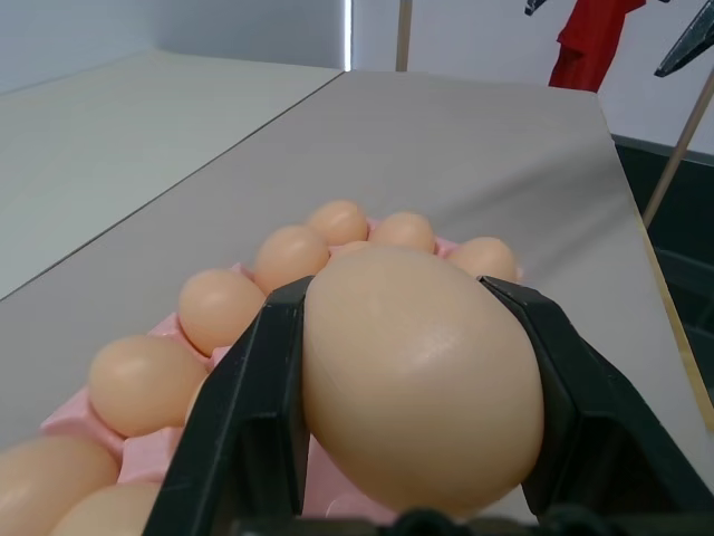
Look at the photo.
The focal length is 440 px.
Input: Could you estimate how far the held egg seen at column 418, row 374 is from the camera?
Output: Approx. 6.2 centimetres
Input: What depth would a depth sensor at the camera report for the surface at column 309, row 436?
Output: Approx. 7.2 centimetres
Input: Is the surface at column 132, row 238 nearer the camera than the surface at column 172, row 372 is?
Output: No
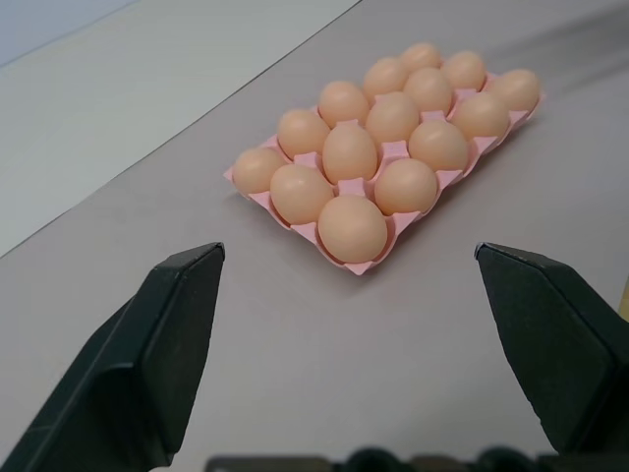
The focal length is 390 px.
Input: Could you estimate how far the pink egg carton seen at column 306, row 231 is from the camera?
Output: Approx. 24.2 centimetres
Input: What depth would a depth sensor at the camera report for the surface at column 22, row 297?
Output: Approx. 27.4 centimetres
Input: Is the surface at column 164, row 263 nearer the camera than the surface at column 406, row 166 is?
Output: Yes
